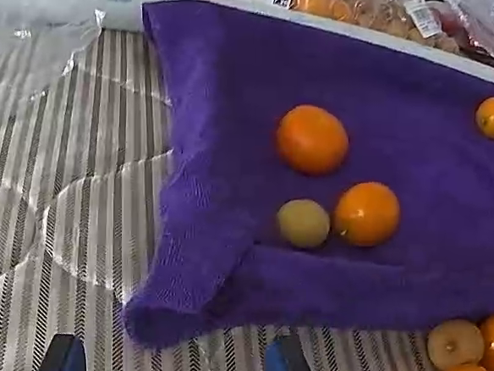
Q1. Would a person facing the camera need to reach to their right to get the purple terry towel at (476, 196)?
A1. no

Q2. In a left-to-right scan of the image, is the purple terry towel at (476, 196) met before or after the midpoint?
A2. after

